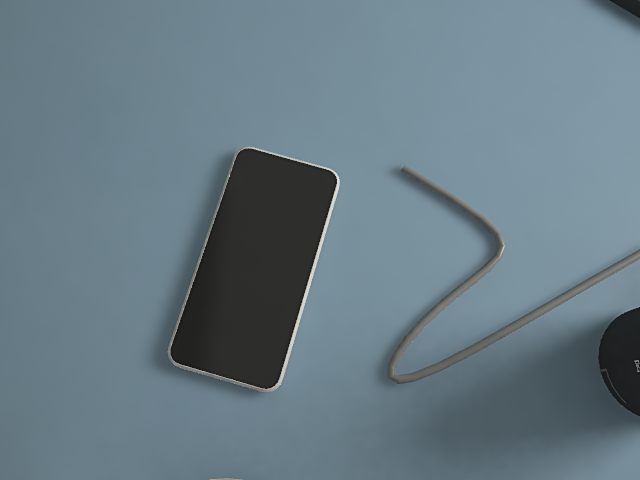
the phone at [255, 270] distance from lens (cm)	44.4
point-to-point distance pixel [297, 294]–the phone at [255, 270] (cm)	3.3
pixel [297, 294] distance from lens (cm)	44.0
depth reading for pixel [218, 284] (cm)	44.0
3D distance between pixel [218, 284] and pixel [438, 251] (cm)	15.3
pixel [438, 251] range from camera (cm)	46.0
